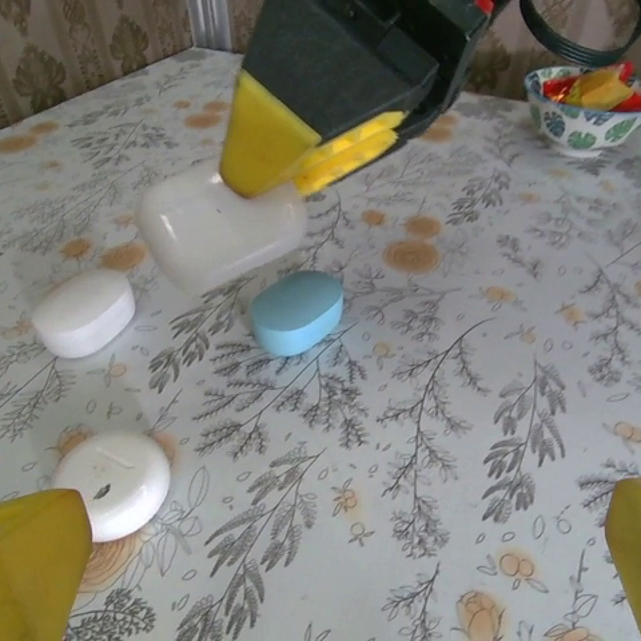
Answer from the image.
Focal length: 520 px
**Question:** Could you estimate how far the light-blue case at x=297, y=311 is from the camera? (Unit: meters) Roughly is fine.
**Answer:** 0.29

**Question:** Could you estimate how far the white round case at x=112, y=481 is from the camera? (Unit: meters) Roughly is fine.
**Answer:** 0.22

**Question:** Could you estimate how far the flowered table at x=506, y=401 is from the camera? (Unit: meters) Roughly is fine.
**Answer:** 0.28

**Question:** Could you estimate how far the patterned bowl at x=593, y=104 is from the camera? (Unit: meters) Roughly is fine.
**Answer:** 0.47

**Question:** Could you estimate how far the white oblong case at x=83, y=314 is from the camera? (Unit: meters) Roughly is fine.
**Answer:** 0.29

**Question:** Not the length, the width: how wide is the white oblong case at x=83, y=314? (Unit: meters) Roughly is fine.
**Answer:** 0.06

